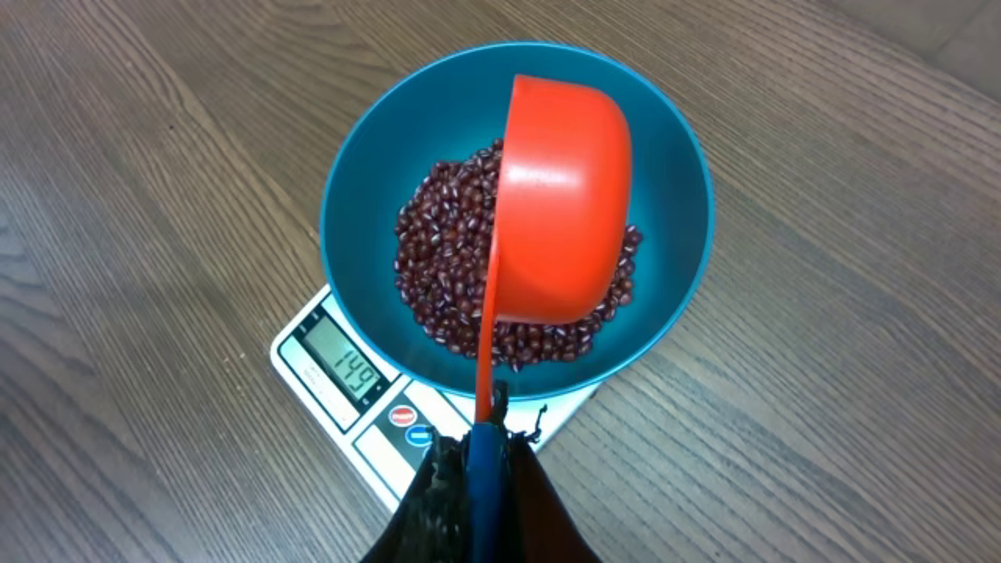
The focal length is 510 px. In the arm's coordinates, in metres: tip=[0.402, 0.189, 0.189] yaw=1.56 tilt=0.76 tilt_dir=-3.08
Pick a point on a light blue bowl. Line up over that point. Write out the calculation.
Light blue bowl: pixel (435, 118)
Going straight down, the gripper lands at: (523, 455)
Gap right in the image ≈ -0.042 m
Gap up in the image ≈ 0.168 m
Image right, in the arm's axes = (cos(yaw), sin(yaw)) = (cos(1.56), sin(1.56)) = (0.011, 1.000)
Image up, in the arm's axes = (-sin(yaw), cos(yaw)) = (-1.000, 0.011)
Move = gap right × image right + gap up × image up = -0.042 × (0.011, 1.000) + 0.168 × (-1.000, 0.011) = (-0.168, -0.040) m
Target = tip + move = (0.402, 0.189) + (-0.168, -0.040) = (0.234, 0.149) m
Distance to move = √((-0.168)² + (-0.040)²) = 0.173 m
Lined up already (within 0.02 m)? 0.173 ≥ 0.02, so no
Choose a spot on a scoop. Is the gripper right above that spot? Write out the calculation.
Scoop: pixel (560, 211)
Going straight down, the gripper lands at: (523, 455)
Gap right in the image ≈ 0.015 m
Gap up in the image ≈ 0.061 m
Image right, in the arm's axes = (cos(yaw), sin(yaw)) = (cos(1.56), sin(1.56)) = (0.011, 1.000)
Image up, in the arm's axes = (-sin(yaw), cos(yaw)) = (-1.000, 0.011)
Move = gap right × image right + gap up × image up = 0.015 × (0.011, 1.000) + 0.061 × (-1.000, 0.011) = (-0.061, 0.016) m
Target = tip + move = (0.402, 0.189) + (-0.061, 0.016) = (0.341, 0.205) m
Distance to move = √((-0.061)² + 0.016²) = 0.063 m
Lined up (within 0.02 m)? 0.063 ≥ 0.02, so no
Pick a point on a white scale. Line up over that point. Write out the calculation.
White scale: pixel (373, 407)
Going straight down, the gripper lands at: (523, 455)
Gap right in the image ≈ -0.082 m
Gap up in the image ≈ 0.025 m
Image right, in the arm's axes = (cos(yaw), sin(yaw)) = (cos(1.56), sin(1.56)) = (0.011, 1.000)
Image up, in the arm's axes = (-sin(yaw), cos(yaw)) = (-1.000, 0.011)
Move = gap right × image right + gap up × image up = -0.082 × (0.011, 1.000) + 0.025 × (-1.000, 0.011) = (-0.026, -0.082) m
Target = tip + move = (0.402, 0.189) + (-0.026, -0.082) = (0.376, 0.107) m
Distance to move = √((-0.026)² + (-0.082)²) = 0.086 m
Lined up already (within 0.02 m)? 0.086 ≥ 0.02, so no
